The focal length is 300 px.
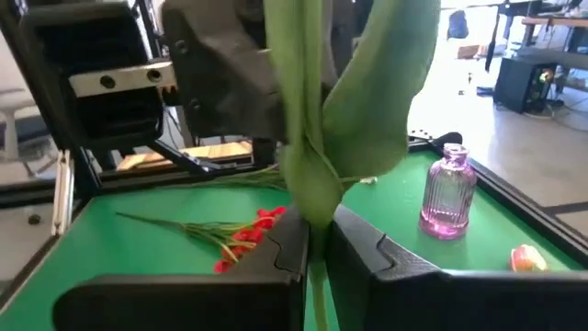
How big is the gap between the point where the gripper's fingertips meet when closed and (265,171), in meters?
0.51

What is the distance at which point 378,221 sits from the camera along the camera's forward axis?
466mm

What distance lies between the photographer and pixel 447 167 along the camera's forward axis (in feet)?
1.28

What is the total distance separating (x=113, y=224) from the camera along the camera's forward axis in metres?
0.52

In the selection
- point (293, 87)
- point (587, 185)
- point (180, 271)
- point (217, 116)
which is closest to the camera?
point (293, 87)

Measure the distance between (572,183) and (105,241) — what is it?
255.7cm

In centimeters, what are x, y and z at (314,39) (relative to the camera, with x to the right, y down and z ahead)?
(0.5, -3.1, 7.4)

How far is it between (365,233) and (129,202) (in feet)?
2.01

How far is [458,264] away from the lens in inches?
14.95

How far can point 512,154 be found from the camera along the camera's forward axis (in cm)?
231.8

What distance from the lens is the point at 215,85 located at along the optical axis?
122mm

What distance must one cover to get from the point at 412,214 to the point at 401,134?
0.43 metres

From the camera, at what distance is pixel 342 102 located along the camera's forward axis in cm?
8.0

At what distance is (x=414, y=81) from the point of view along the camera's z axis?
8.0 centimetres

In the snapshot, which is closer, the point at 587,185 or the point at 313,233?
the point at 313,233

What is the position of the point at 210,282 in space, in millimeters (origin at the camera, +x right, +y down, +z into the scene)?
(-9, 14, 34)

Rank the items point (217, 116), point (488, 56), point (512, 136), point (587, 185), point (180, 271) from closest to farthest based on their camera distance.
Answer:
1. point (217, 116)
2. point (180, 271)
3. point (587, 185)
4. point (512, 136)
5. point (488, 56)

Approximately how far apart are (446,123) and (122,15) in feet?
10.80

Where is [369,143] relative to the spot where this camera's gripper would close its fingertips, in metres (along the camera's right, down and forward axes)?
(0.012, -0.024, -0.023)

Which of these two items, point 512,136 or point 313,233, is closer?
point 313,233

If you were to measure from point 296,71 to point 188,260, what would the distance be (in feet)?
1.37

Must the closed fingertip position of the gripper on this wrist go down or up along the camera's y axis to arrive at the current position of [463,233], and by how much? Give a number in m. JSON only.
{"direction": "down", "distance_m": 0.080}

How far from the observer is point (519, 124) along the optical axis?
9.199 feet

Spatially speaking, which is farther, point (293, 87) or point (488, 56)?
point (488, 56)

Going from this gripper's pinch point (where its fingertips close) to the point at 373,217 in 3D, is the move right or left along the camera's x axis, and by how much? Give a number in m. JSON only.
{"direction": "right", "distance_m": 0.118}

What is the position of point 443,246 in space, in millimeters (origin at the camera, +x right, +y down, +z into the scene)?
(206, 115, 407)

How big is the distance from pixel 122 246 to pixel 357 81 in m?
0.51
